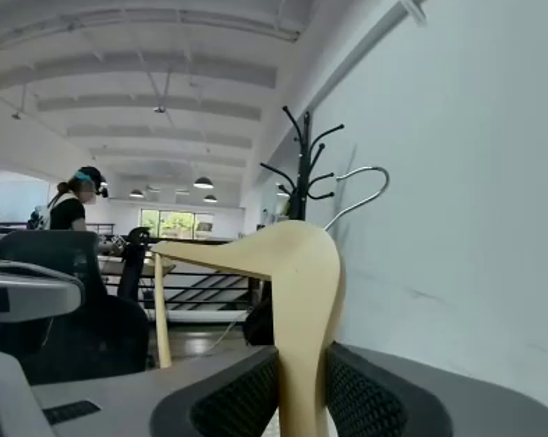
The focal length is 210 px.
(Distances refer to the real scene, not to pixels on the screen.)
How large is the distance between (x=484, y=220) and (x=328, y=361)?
0.525 meters

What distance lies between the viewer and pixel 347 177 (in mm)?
958

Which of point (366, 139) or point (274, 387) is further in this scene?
point (366, 139)

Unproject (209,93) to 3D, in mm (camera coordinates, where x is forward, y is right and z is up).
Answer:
(3545, -1178, 2227)

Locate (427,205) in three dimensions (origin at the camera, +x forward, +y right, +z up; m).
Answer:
(0.519, 0.440, 0.048)

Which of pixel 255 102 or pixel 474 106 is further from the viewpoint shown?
pixel 255 102

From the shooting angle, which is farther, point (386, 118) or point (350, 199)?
point (350, 199)

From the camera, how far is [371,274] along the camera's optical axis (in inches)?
28.59

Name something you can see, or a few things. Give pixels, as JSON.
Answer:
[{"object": "wooden hanger", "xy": [306, 311]}]

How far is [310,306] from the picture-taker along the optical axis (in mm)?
111

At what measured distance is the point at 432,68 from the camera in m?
0.493

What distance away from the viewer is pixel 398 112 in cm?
65.5

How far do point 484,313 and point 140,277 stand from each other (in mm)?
1855

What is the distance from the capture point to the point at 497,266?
30.4 centimetres

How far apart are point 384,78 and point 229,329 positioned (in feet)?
8.001

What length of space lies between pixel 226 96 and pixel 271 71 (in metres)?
1.078

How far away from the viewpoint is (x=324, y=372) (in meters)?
0.093

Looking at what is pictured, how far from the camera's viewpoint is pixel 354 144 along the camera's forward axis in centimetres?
91.9
